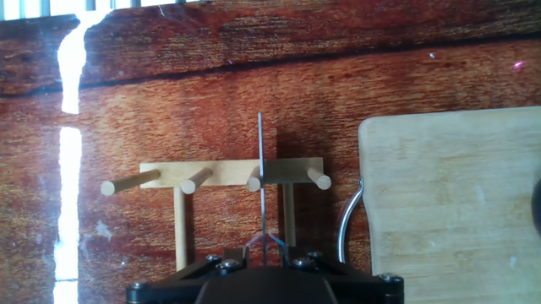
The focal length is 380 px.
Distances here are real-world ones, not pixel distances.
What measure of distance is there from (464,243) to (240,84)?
0.238m

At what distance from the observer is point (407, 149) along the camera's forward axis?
327 millimetres

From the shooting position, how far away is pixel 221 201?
1.122 feet

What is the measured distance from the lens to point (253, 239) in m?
0.340

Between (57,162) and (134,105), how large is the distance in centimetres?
8.4

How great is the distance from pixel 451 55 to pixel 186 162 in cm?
25.5

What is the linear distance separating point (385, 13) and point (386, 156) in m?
0.129

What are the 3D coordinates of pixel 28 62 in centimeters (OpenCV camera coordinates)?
(-21.6, -7.6, 33.8)

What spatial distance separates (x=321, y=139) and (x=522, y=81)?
0.190 m

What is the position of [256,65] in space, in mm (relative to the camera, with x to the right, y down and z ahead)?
(-15, -75, 342)

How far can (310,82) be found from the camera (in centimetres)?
34.3

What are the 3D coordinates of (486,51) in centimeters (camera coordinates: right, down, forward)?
(19.2, -8.7, 34.6)

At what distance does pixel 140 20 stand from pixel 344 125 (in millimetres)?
204

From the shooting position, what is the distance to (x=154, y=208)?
34.0 cm

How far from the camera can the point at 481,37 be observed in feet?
1.134

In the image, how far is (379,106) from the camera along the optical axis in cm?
34.4

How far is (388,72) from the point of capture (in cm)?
34.4

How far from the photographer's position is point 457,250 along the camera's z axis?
0.328m
